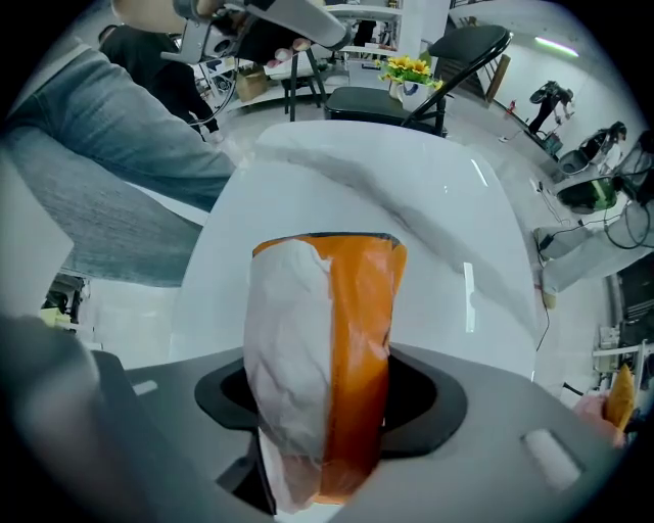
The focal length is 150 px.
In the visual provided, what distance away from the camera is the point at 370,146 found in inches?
8.55

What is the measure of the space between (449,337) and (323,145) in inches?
12.61

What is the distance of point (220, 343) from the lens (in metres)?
0.137

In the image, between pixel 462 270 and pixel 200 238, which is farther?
pixel 200 238

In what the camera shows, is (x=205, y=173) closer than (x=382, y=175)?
No

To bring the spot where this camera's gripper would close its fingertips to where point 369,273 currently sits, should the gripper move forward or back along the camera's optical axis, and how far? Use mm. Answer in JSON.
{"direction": "back", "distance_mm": 33}

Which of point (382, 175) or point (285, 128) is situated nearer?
point (382, 175)

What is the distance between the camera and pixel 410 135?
230 millimetres

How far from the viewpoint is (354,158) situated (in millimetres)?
207

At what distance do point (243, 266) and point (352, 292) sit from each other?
0.143 m

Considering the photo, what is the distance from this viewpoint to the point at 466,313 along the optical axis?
0.128 metres

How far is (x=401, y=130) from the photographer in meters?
0.237

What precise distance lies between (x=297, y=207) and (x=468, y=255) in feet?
0.717

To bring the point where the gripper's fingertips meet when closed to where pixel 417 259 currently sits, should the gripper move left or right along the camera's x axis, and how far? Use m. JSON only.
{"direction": "right", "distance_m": 0.104}

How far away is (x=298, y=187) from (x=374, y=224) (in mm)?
112

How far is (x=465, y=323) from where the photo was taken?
12.5 cm

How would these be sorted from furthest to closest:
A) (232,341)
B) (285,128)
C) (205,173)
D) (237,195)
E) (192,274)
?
(205,173), (285,128), (237,195), (192,274), (232,341)

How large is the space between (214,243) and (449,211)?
0.316 m

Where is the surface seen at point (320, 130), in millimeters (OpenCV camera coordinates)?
(-13, -260, 243)

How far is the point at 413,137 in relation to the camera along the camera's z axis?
0.228m

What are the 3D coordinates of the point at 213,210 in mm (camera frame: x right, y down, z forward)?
(-174, -82, 198)

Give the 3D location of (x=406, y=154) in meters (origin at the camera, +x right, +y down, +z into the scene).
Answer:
(0.131, -0.182, 0.208)

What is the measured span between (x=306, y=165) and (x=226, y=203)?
132 millimetres

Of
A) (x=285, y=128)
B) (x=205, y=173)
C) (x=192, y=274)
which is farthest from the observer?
(x=205, y=173)

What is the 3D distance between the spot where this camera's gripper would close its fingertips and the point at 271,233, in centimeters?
12.7

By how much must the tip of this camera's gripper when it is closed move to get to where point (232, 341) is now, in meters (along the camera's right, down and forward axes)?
(-0.092, 0.028, 0.031)

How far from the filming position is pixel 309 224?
17.4 cm
